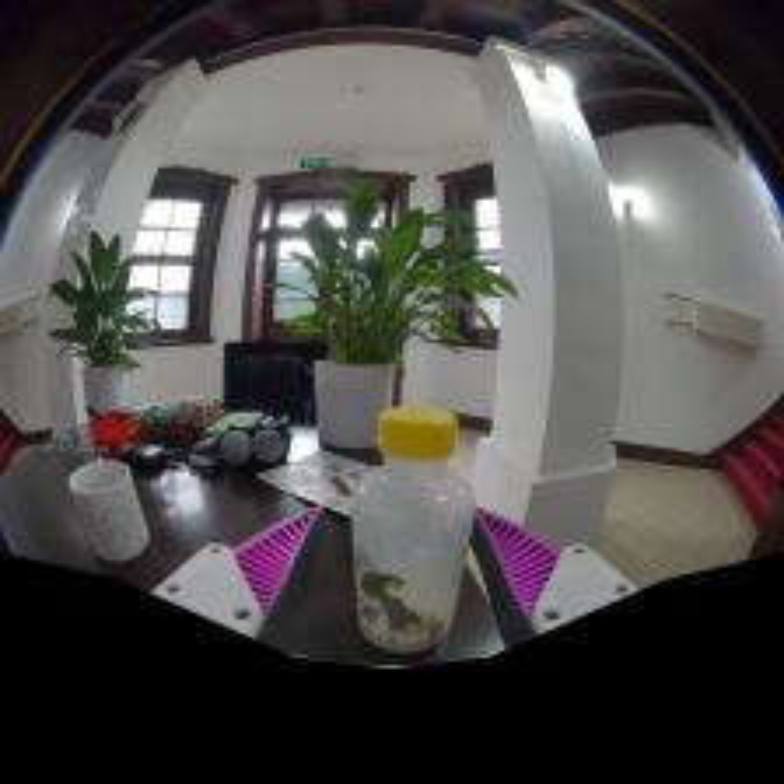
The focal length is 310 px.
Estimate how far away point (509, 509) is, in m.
1.157
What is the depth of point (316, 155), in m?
2.797
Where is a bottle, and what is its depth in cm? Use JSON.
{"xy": [411, 519], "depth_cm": 13.2}
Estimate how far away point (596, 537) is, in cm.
117.5
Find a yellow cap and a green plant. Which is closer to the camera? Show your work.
Yellow cap: pixel (404, 432), depth ≈ 14.0 cm
Green plant: pixel (404, 288), depth ≈ 57.6 cm
Depths: 14.0 < 57.6
Closer to the camera: yellow cap
